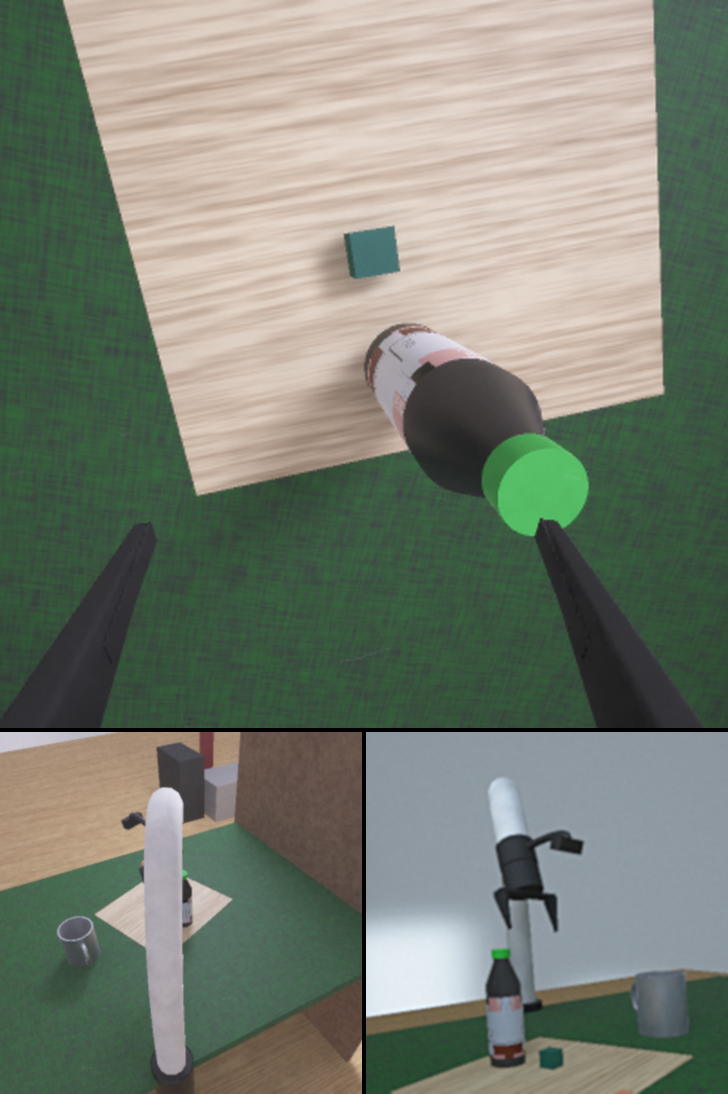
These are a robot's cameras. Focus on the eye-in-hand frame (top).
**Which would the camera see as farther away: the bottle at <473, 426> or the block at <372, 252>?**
the block

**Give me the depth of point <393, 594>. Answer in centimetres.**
Close to 37.4cm.

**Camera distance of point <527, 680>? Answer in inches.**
That's 16.2in.

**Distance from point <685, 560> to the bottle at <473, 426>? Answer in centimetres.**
Best guess: 32.9cm.

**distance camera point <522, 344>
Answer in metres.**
It's 0.346m away.

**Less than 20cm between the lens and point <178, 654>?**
no

